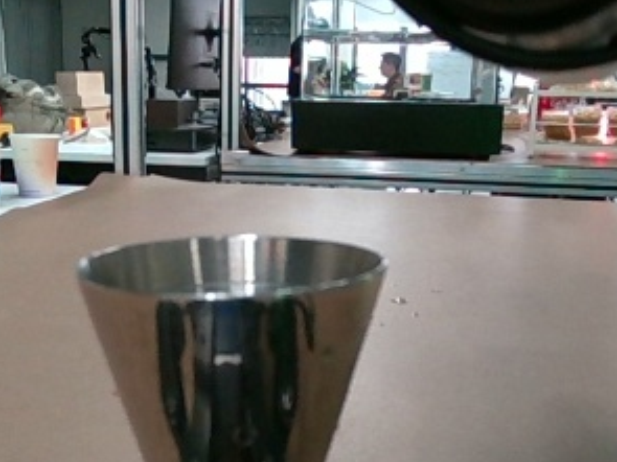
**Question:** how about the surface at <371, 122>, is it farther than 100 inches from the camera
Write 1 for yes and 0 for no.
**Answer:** 0

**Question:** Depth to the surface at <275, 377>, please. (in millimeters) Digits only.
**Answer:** 105

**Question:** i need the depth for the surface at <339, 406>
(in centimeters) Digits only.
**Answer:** 11.8

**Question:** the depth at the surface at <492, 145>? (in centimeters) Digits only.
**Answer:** 187.2

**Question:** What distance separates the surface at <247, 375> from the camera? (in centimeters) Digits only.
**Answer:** 10.4

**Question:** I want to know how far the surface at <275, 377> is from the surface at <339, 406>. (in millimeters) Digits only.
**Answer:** 17

